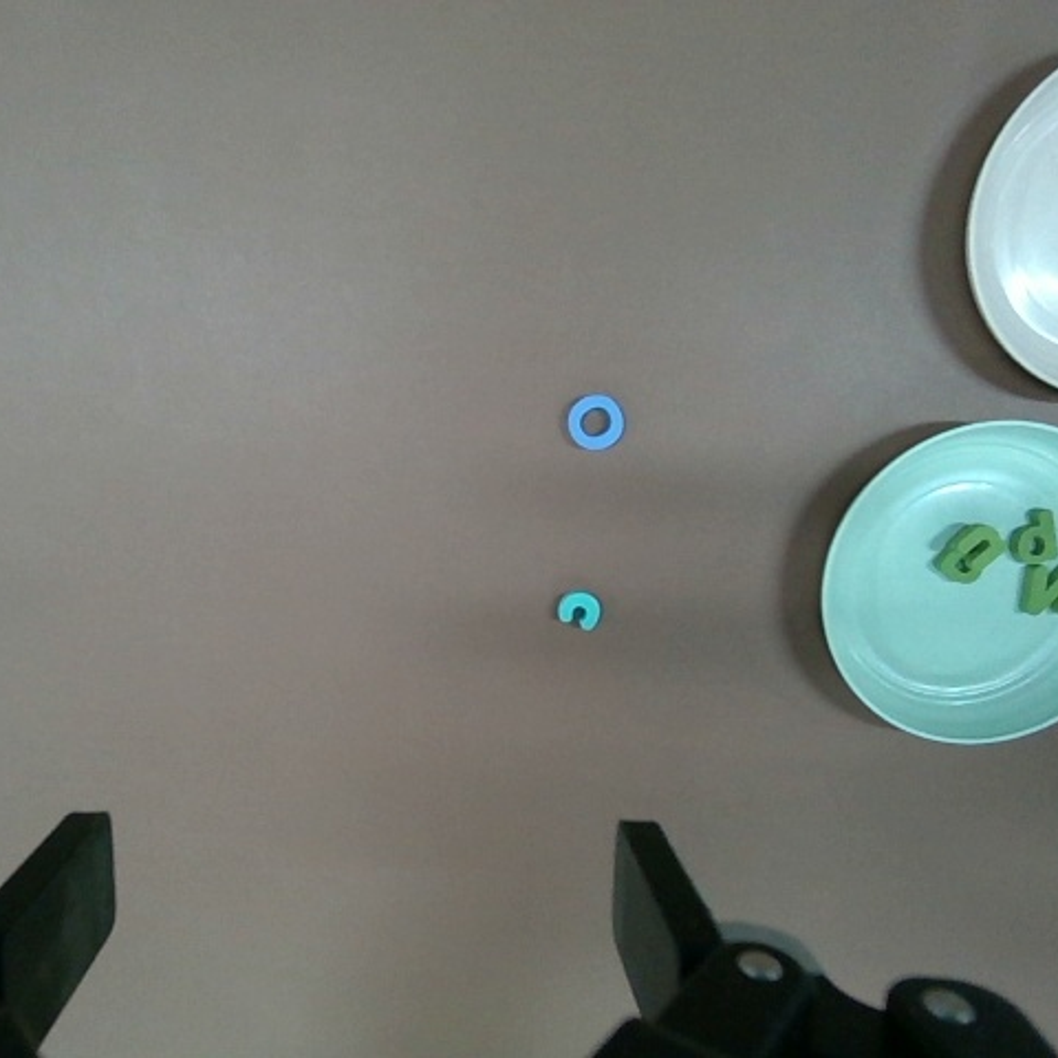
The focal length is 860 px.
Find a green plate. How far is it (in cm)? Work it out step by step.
Location: (944, 655)
Opposite edges: (969, 426), (969, 741)
Size in the image = 741 - 426 = 315 px
Actual size ≈ 19.5 cm
Distance from the camera = focal length × actual size / size in the image = 860 × 19.5 / 315 = 53.2 cm
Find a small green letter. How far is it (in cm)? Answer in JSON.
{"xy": [1032, 541], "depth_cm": 51.4}
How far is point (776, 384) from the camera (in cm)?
50.9
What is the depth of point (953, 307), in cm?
50.0
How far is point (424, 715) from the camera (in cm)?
54.9
